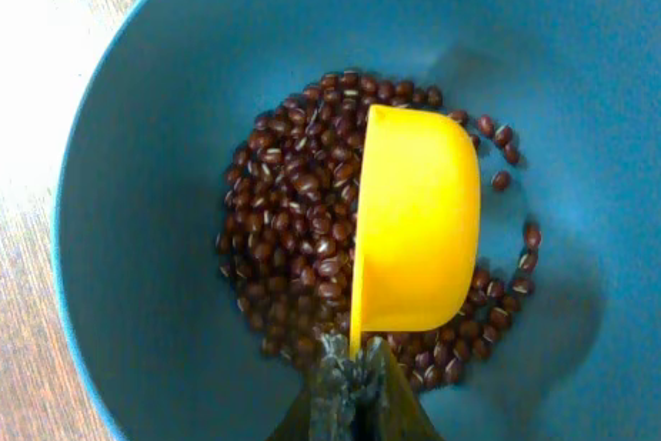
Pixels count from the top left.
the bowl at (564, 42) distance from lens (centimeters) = 14.3
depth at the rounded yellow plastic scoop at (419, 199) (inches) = 4.1
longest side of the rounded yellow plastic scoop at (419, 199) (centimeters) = 5.4
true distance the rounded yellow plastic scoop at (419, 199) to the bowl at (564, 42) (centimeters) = 7.9
